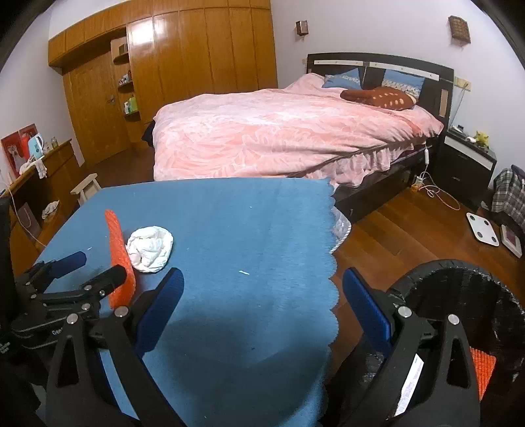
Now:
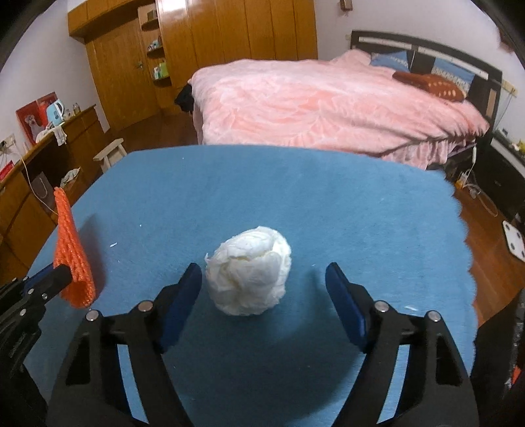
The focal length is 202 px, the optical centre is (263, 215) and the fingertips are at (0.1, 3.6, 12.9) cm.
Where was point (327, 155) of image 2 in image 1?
[226, 182]
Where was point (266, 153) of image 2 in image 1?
[185, 186]
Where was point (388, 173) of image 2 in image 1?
[267, 188]
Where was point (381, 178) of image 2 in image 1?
[258, 192]
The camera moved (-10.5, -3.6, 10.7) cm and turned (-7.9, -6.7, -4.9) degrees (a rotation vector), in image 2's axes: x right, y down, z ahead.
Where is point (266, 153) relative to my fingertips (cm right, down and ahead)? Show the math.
In image 1: (185, 186)
Lens distortion: too large to triangulate
Depth ≈ 26.5 cm
Right of the camera ≈ 0.5 cm
Down from the camera ≈ -8.4 cm
From the fingertips = (right, down, depth) − fingertips = (0.5, -8.4, 26.5) − (0.1, 3.6, 12.9) = (0.4, -12.0, 13.6) cm
Between the fingers? no
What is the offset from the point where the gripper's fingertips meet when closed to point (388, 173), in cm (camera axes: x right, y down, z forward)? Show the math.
In image 1: (267, 188)
Lens distortion: too large to triangulate
Depth ≈ 21.4 cm
Right of the camera ≈ 15.8 cm
Down from the camera ≈ -5.3 cm
From the fingertips = (right, down, depth) − fingertips = (15.8, -5.3, 21.4) − (0.1, 3.6, 12.9) = (15.7, -8.9, 8.5) cm
Between the fingers? no
